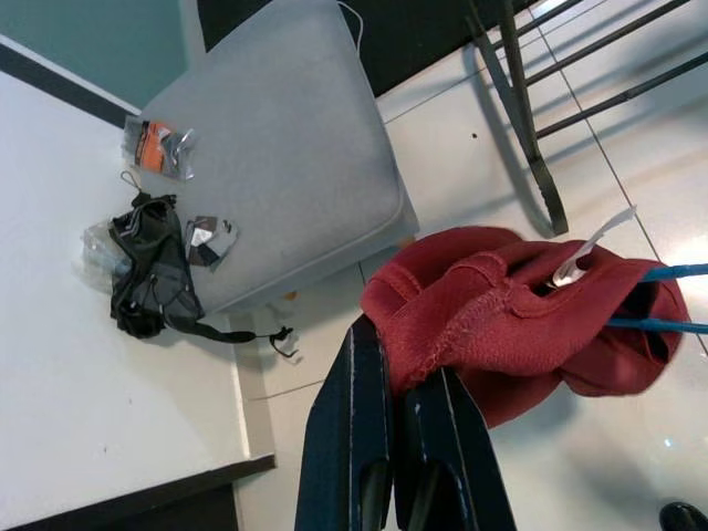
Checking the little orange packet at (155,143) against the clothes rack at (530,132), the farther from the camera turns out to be the little orange packet.
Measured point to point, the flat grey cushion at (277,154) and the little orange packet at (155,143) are 33 cm apart.
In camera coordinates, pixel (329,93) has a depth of 80 cm.
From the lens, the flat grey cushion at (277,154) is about 82 cm away.
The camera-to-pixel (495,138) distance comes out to 101 cm.
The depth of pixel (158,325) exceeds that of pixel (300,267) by 13 cm.
